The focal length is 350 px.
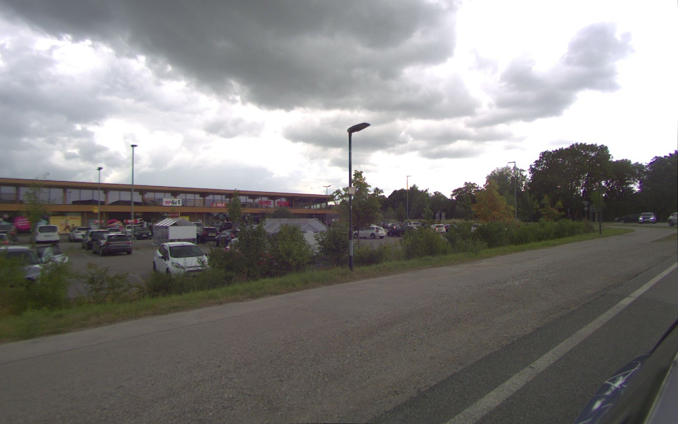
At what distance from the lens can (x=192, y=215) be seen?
6454cm

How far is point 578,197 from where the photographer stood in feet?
229

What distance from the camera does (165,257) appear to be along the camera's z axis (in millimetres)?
14491

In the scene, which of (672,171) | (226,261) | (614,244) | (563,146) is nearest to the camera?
(226,261)

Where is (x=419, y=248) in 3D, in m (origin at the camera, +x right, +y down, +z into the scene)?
(4.06, 1.85, 16.74)

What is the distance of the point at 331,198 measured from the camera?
17185mm

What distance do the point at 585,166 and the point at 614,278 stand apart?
248 ft

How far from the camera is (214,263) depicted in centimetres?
1100

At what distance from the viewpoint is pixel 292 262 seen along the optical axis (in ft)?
38.2

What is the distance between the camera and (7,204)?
47.2 meters

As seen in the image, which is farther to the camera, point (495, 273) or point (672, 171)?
point (672, 171)

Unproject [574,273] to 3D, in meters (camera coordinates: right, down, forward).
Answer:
(6.05, 1.59, 8.85)

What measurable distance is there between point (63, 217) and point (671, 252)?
65785mm

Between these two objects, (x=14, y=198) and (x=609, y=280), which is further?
(x=14, y=198)

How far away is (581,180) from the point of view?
72052 mm

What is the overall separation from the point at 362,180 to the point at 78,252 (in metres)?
21.9

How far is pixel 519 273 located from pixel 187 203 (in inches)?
2789

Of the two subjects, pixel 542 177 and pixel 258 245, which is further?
pixel 542 177

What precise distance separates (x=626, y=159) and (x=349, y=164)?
90.3m

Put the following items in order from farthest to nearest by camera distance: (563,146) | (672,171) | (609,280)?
1. (563,146)
2. (672,171)
3. (609,280)

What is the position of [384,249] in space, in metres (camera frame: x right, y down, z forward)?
(1.98, 1.60, 13.91)

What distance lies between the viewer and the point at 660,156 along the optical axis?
70.2 meters

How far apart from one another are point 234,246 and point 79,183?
59796 mm
